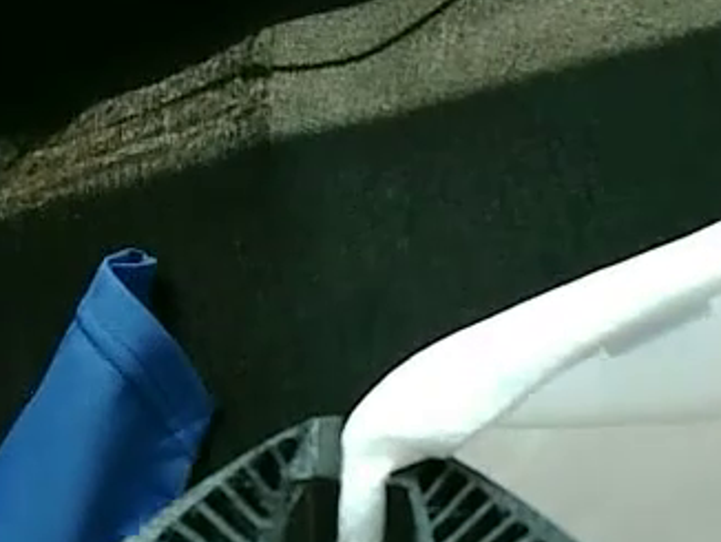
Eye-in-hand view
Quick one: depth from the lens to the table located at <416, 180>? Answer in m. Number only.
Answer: 0.365
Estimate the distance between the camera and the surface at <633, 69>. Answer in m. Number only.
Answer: 0.351
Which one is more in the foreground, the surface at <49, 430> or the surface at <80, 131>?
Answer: surface at <49, 430>
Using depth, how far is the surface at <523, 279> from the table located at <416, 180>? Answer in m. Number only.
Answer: 0.057
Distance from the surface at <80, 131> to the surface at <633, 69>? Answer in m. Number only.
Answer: 0.225
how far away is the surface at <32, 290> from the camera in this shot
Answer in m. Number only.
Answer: 0.406
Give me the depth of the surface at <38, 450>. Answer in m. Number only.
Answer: 0.333
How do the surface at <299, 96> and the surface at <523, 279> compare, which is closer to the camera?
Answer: surface at <523, 279>
